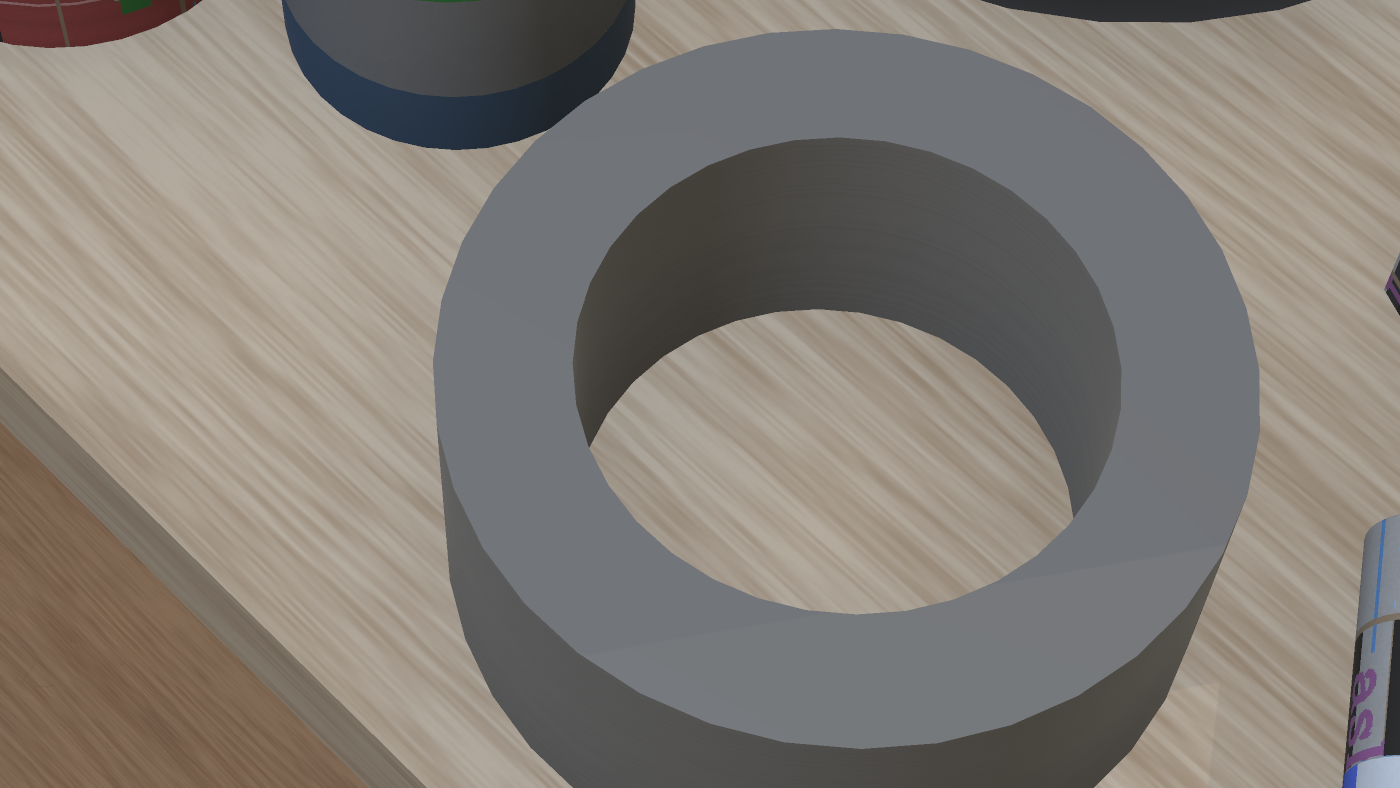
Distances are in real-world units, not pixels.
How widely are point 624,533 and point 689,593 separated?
1.2cm

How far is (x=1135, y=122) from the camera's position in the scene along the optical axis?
0.516m

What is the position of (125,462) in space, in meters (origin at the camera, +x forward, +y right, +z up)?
(0.479, -0.087, -0.010)

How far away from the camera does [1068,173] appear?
0.452 meters

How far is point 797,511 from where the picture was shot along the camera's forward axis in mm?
478

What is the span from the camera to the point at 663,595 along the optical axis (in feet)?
1.369

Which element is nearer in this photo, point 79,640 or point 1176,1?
point 1176,1

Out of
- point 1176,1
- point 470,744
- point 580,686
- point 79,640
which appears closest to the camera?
point 580,686

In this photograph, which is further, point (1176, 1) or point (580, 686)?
point (1176, 1)

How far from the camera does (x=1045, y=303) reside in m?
0.463

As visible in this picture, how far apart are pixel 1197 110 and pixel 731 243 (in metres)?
0.092

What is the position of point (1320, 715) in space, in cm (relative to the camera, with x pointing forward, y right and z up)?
(46.4, 9.1, -4.7)

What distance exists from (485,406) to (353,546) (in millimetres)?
53

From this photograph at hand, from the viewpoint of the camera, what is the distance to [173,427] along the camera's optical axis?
482mm

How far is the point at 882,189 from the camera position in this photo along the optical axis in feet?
1.525

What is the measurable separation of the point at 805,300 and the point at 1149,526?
0.088m

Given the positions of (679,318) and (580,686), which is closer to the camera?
(580,686)

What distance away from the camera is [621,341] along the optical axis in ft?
1.549

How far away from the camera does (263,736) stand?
50.38 inches

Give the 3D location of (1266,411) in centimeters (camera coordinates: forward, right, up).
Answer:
(49.0, 8.8, -0.3)

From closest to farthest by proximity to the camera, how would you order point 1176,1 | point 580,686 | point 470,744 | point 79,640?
1. point 580,686
2. point 470,744
3. point 1176,1
4. point 79,640

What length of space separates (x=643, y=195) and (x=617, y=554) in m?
0.057

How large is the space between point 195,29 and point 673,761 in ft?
0.541
